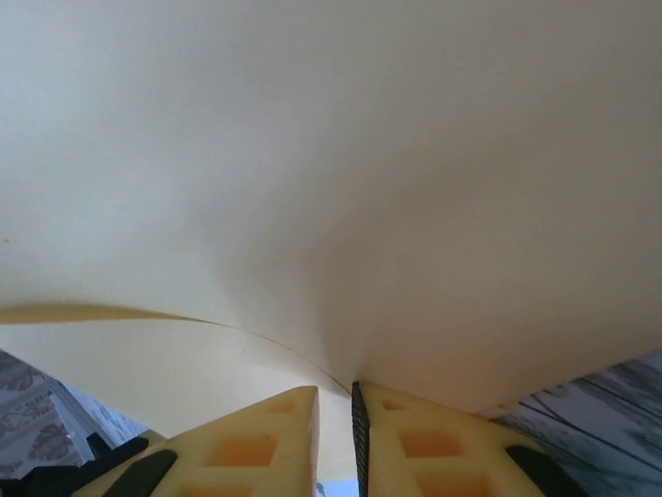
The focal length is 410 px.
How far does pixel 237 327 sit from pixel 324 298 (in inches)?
1.20

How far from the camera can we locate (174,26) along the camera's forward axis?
0.07 meters

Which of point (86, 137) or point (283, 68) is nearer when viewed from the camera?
point (283, 68)

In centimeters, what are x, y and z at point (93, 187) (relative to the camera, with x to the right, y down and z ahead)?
(-5.8, -1.5, 9.7)

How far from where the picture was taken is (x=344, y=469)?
108 millimetres

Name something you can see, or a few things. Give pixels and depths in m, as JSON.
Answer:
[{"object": "paper", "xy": [331, 186], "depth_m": 0.069}]

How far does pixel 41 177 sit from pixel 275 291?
0.217 ft

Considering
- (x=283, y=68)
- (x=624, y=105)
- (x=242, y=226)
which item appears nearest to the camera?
(x=624, y=105)

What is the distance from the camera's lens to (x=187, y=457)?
6.0 cm

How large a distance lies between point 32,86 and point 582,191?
0.352 ft

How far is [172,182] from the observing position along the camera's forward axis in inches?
3.47

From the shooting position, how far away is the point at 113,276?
109 millimetres

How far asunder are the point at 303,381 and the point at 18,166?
88 millimetres

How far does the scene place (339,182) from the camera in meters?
0.07

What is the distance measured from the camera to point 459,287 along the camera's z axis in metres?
0.06

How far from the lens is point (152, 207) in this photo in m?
0.09

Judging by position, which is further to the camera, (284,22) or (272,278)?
(272,278)

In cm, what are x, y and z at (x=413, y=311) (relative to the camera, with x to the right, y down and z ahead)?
(1.4, 1.1, 7.0)
